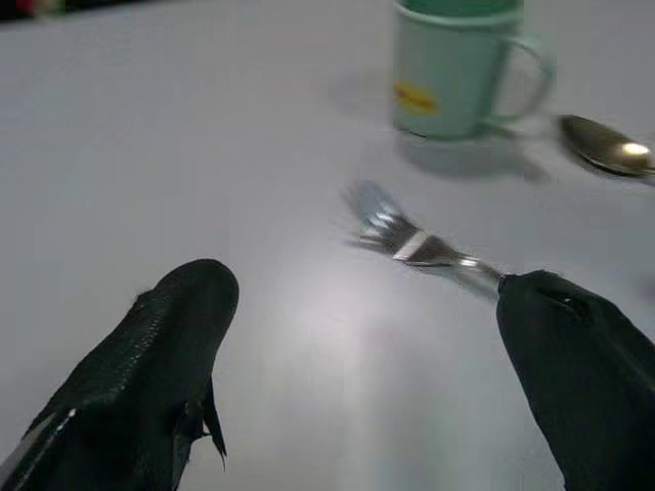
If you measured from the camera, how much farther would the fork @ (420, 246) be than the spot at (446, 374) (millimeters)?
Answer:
46 millimetres
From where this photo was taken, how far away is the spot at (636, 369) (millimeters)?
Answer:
62 millimetres
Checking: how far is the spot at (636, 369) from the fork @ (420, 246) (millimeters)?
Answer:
164 millimetres
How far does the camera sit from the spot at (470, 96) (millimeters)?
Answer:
253 millimetres
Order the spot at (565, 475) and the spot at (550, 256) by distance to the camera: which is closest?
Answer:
the spot at (565, 475)
